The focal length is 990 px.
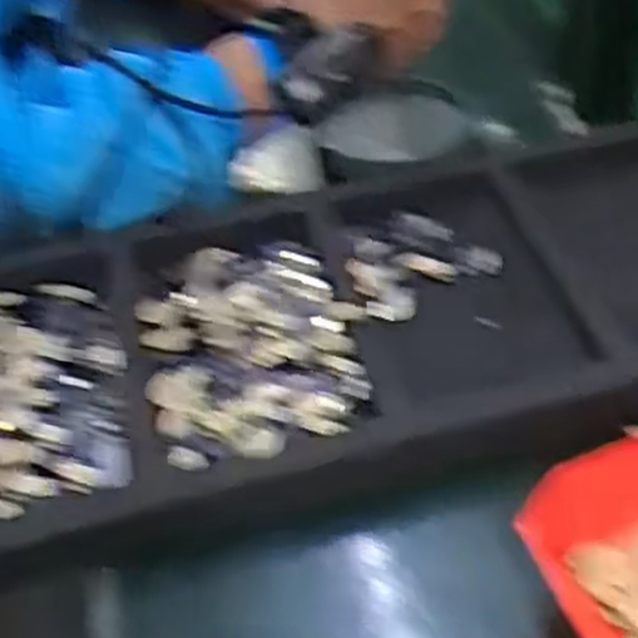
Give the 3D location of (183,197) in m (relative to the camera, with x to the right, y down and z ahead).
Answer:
(-0.081, -0.074, 0.627)

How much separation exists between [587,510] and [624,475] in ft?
0.072

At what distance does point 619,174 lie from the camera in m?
0.607

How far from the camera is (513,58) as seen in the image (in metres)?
0.872

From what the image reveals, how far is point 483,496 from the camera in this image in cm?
45.3

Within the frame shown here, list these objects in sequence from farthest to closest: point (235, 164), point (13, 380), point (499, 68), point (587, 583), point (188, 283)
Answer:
point (499, 68), point (235, 164), point (188, 283), point (13, 380), point (587, 583)

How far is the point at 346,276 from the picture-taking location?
58.1 centimetres

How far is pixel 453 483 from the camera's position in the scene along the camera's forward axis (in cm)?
46.0

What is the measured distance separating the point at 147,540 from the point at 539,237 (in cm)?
28.0

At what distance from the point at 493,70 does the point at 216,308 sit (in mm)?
434

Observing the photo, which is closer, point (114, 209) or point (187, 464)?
point (187, 464)

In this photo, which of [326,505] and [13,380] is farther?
[13,380]

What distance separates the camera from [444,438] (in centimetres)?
46.7

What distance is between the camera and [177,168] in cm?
62.5

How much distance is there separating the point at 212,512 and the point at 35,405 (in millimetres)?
125

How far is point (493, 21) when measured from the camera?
0.840 m

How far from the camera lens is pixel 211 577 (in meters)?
0.463

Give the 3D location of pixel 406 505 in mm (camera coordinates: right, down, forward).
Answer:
(41, 87, 459)

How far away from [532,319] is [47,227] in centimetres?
29.0

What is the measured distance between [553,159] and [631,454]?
0.908 ft

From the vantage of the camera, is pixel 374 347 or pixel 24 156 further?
pixel 24 156

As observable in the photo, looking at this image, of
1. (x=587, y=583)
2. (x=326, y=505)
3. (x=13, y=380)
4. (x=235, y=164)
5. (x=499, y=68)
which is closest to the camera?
(x=587, y=583)

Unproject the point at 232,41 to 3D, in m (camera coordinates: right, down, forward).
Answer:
(-0.055, -0.180, 0.671)
